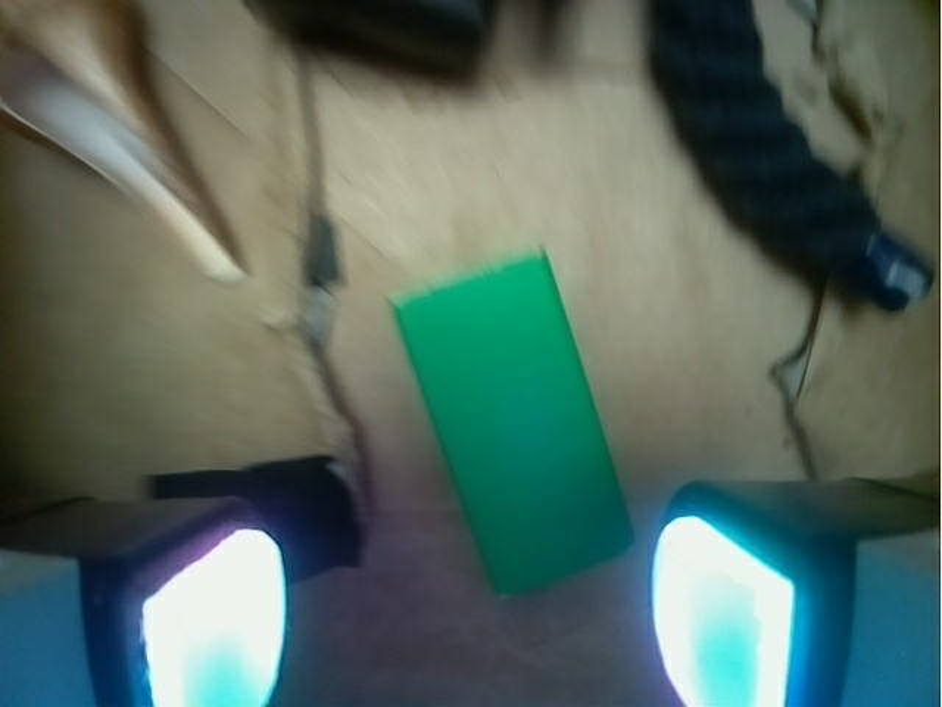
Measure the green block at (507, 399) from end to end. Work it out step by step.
True span ≈ 5.9 cm
Edges: (469, 278), (564, 576)
Span in pixels = √((564 - 469)² + (576 - 278)²) = 313 px
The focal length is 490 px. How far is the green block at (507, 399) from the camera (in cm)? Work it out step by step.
Depth = focal length × true span / span in pixels = 490 × 5.9 / 313 = 9.2 cm
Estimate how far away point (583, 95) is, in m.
0.094
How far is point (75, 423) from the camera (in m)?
0.104
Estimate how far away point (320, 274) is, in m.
0.099
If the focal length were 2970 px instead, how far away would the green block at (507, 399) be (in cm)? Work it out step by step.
Depth = focal length × true span / span in pixels = 2970 × 5.9 / 313 = 56.0 cm
